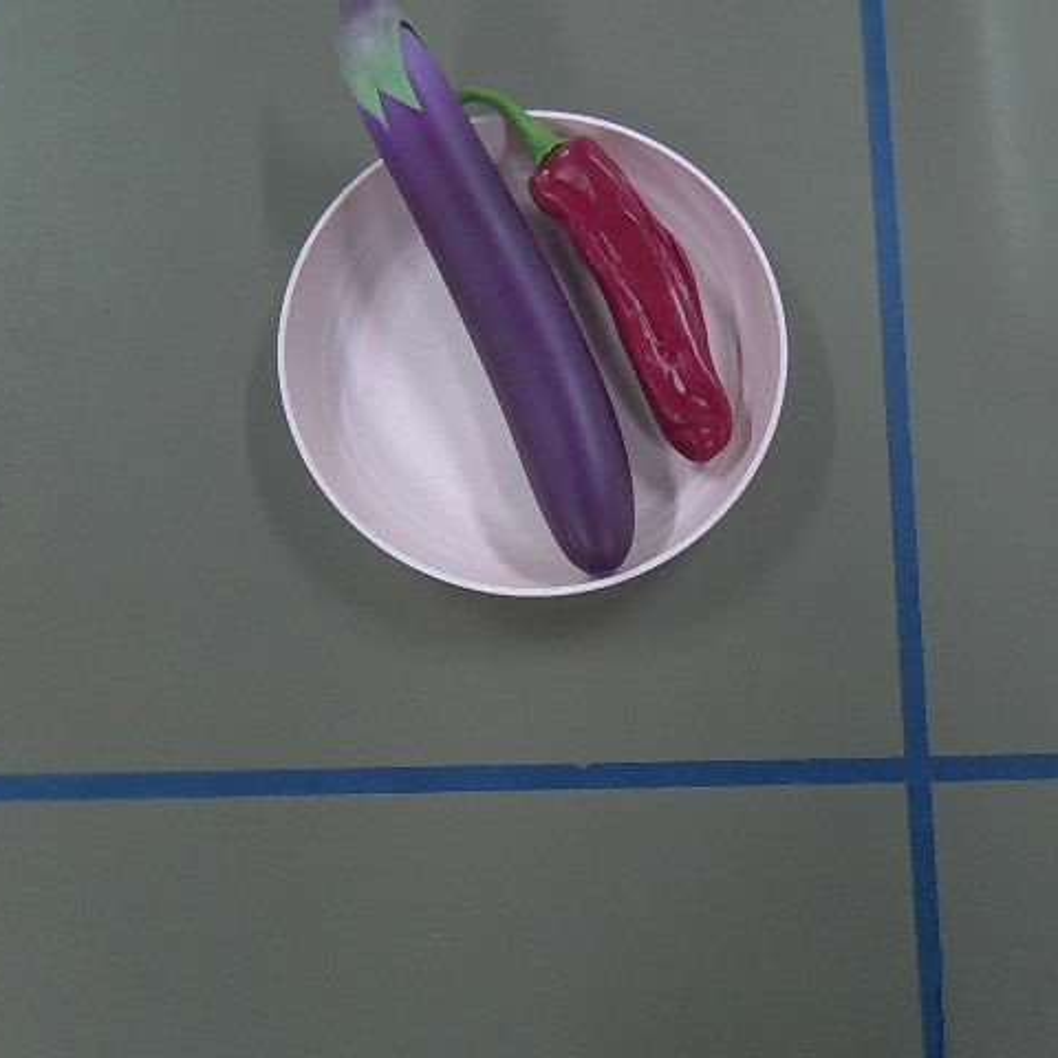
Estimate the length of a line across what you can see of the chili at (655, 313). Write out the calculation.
Physical size ≈ 14.9 cm
Edge pixels: (540, 119), (730, 437)
Size in the image = √((730 - 540)² + (437 - 119)²) = 370 px
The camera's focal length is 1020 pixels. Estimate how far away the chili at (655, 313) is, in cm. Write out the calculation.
Depth = focal length · physical size / size in the image = 1020 · 14.9 / 370 = 41.1 cm
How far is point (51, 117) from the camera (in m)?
0.439
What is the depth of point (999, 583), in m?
0.423
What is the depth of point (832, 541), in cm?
42.3
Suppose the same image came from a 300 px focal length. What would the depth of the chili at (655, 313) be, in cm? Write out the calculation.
Depth = focal length · physical size / size in the image = 300 · 14.9 / 370 = 12.1 cm
